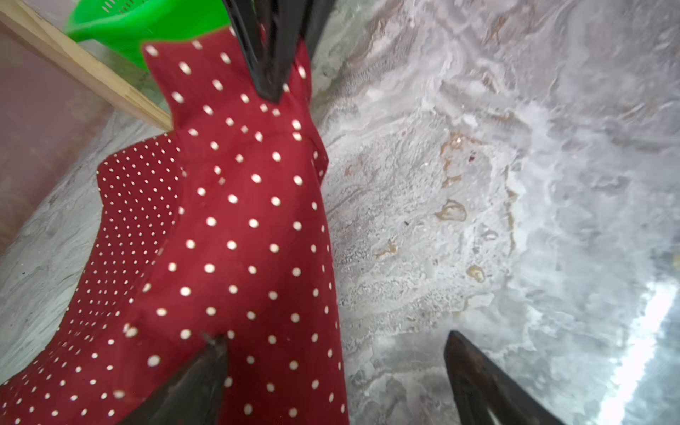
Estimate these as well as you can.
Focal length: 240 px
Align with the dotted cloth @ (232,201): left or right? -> In the photo, the dotted cloth @ (232,201) is found to the left of the gripper.
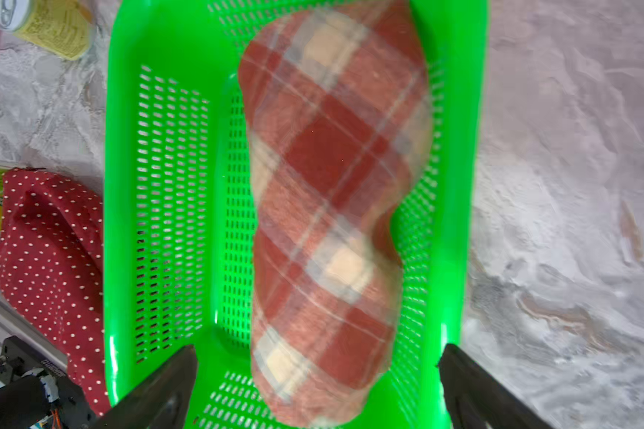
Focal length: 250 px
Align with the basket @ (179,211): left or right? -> In the photo, the basket @ (179,211) is found to the left of the gripper.
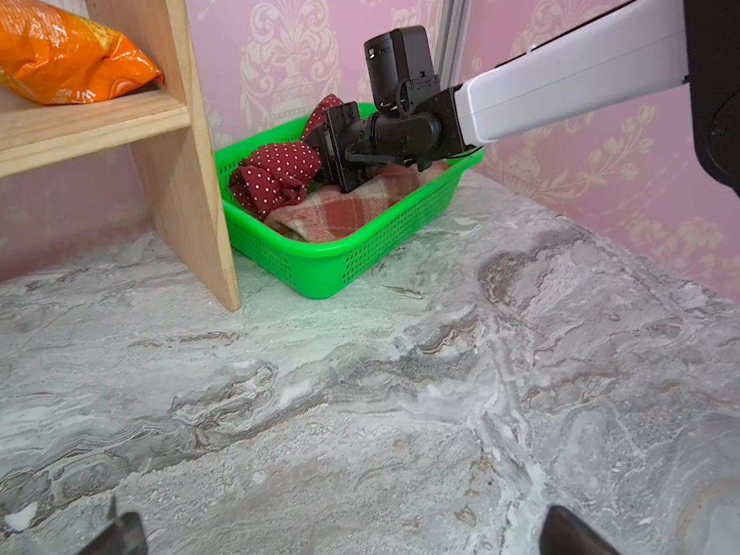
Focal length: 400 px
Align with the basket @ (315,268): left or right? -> In the photo, the basket @ (315,268) is found to the left of the gripper.
